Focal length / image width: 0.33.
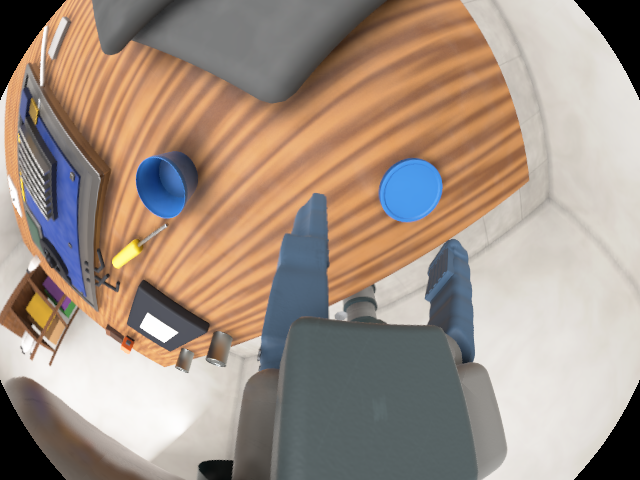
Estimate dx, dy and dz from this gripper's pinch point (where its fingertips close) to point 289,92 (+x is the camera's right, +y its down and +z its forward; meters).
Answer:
(-0.030, -0.122, 0.014)

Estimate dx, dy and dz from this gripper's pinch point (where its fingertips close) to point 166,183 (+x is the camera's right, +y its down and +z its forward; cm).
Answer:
(-23.3, -6.7, 10.1)

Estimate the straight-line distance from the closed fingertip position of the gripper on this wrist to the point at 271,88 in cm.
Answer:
12.7

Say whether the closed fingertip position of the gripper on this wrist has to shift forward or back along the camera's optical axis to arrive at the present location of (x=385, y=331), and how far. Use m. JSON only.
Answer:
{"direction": "back", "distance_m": 0.117}

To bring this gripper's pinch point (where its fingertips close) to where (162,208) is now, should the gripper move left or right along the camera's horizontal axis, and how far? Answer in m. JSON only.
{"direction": "left", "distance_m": 0.228}

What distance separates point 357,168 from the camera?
25.1 cm

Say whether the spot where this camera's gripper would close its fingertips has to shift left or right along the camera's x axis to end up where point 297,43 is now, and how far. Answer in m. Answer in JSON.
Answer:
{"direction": "left", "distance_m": 0.021}

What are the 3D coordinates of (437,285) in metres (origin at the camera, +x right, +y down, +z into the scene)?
(0.073, 0.028, 0.115)

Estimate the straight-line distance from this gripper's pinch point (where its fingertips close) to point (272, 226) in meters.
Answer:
0.17

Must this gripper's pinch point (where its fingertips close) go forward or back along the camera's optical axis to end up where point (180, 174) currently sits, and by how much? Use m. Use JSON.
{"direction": "forward", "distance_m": 0.052}

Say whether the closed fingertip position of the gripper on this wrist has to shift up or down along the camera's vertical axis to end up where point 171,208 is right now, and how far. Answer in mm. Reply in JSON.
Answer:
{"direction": "up", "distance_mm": 27}

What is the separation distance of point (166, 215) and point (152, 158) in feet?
0.27

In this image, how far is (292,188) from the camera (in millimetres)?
268

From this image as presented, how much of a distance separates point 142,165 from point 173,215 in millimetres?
84

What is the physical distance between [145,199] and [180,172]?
8.7 centimetres

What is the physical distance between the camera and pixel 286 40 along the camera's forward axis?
121 mm

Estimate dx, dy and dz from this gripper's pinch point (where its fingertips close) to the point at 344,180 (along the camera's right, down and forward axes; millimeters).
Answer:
(30, -58, 111)

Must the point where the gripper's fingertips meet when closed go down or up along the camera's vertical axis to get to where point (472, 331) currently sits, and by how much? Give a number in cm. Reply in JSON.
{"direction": "down", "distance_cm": 5.9}

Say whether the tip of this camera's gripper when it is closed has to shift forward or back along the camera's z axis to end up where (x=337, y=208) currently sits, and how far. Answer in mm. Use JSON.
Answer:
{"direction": "forward", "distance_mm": 136}

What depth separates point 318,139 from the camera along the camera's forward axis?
9.02 inches
